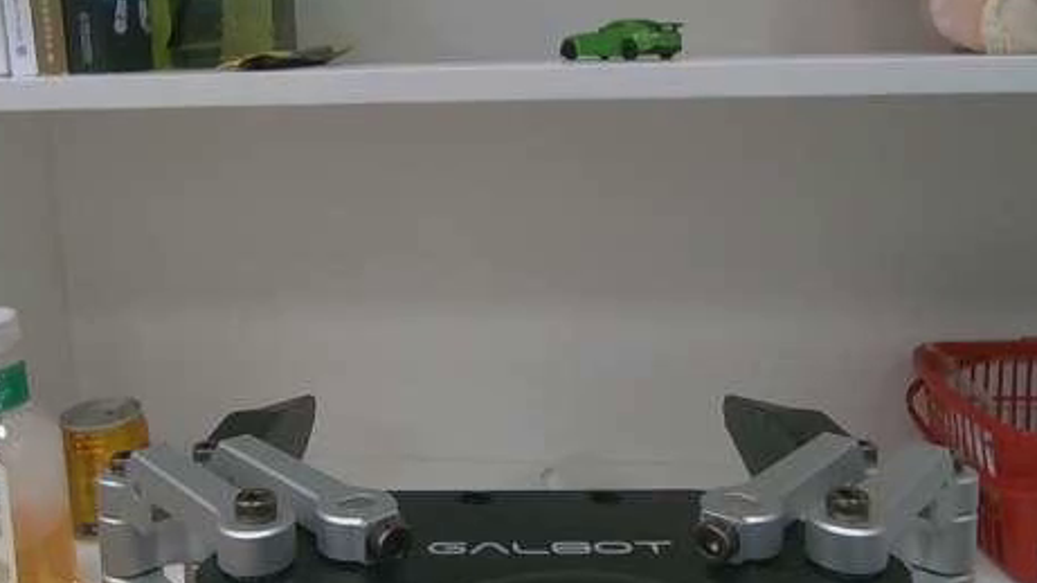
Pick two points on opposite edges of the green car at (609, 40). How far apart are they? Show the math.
Physical size: about 7.9 cm
Endpoints: (561, 40), (682, 40)
Size in pixels = 682 - 561 = 121 px
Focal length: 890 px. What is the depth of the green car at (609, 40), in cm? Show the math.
Distance from the camera = focal length * physical size / size in pixels = 890 * 7.9 / 121 = 58.1 cm
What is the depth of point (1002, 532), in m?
0.58
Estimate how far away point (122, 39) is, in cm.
57.0
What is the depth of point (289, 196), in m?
0.75
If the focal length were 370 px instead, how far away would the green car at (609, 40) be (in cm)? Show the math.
Distance from the camera = focal length * physical size / size in pixels = 370 * 7.9 / 121 = 24.2 cm
